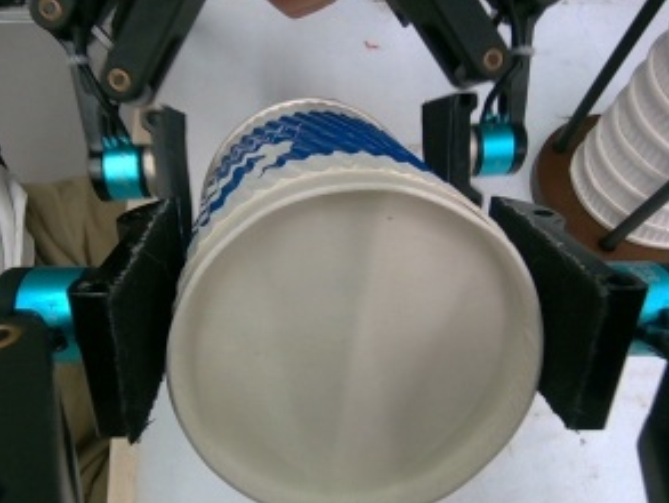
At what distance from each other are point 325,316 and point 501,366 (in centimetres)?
3.1

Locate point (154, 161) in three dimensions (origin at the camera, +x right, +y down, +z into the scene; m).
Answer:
(-0.046, -0.023, 0.123)

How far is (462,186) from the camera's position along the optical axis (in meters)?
0.14

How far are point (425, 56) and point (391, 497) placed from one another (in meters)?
0.31

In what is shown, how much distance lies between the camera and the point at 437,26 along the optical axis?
128 millimetres

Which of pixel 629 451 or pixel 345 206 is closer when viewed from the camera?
pixel 345 206

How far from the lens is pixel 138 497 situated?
0.671ft

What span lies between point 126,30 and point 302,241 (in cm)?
8.2

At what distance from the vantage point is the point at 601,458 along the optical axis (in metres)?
0.23

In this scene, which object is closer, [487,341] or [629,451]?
[487,341]

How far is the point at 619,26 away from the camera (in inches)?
14.48

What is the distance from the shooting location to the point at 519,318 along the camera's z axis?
80 millimetres

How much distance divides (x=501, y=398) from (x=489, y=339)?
0.01 metres

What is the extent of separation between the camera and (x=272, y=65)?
333mm

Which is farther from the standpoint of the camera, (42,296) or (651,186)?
(651,186)

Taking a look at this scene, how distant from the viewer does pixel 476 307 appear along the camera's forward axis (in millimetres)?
79

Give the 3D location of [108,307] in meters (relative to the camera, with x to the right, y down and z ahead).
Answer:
(-0.033, 0.008, 0.069)

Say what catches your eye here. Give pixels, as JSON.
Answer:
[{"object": "cup", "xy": [359, 364]}]
